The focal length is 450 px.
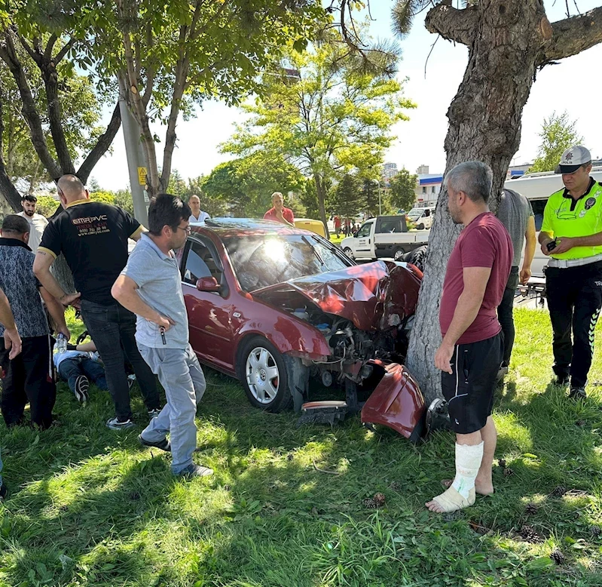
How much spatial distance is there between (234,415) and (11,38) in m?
8.43

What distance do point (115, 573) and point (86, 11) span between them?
19.4 ft

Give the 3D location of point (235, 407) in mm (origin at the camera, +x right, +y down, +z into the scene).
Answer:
(-617, 1068, 4270)

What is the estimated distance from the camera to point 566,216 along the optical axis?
3.93 metres

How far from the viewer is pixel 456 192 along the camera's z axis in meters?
2.46

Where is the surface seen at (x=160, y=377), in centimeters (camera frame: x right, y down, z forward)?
(-94, 56, 303)

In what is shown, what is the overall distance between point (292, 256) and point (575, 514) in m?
3.33

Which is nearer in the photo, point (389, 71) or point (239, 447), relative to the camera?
point (239, 447)

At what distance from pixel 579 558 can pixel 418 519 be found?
774 mm

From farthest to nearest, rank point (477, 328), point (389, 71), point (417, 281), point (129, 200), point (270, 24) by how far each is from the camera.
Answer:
point (129, 200)
point (270, 24)
point (389, 71)
point (417, 281)
point (477, 328)

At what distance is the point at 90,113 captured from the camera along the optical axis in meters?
15.2

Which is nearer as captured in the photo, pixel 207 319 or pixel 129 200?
pixel 207 319

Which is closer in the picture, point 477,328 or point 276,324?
point 477,328

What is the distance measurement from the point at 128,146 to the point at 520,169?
40.2 metres

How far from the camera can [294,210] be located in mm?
49875

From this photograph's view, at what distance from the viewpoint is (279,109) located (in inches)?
839

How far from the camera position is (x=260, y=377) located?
4.13 meters

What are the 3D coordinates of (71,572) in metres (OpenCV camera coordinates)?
(-1.14, 1.39, 2.27)

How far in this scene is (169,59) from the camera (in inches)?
268

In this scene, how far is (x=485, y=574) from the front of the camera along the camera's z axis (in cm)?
213

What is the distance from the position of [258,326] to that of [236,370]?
576mm

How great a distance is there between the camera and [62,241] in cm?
365

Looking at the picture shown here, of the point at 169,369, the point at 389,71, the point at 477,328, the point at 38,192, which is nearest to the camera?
the point at 477,328
